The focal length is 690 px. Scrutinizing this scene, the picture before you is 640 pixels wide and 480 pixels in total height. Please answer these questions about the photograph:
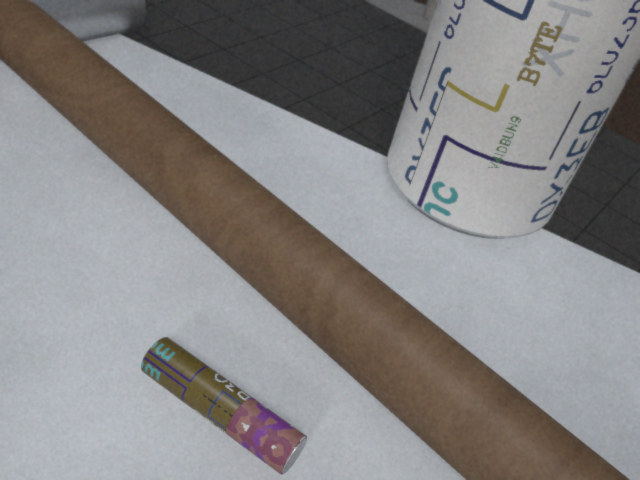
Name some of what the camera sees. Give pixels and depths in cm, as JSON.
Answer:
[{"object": "battery", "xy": [224, 404], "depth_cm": 16.2}]

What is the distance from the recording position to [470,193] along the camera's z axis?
0.230 meters

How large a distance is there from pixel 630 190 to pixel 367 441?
0.613 feet

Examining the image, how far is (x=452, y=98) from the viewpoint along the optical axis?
0.713ft

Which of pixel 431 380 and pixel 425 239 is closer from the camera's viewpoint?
pixel 431 380

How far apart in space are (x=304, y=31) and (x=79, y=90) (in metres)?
0.151

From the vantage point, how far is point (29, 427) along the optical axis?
6.22 inches

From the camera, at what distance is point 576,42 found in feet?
0.631

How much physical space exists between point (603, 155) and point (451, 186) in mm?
120

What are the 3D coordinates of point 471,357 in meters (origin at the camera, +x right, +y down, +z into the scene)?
(0.037, 0.029, 0.169)

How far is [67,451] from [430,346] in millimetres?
88

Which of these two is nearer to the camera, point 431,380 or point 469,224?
point 431,380

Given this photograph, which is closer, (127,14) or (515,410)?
(515,410)

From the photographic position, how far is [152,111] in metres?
0.217

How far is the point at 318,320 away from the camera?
0.178 metres

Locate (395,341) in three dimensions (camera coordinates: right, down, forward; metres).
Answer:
(0.019, 0.025, 0.168)

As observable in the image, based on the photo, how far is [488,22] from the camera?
0.199 m

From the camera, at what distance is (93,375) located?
0.172m
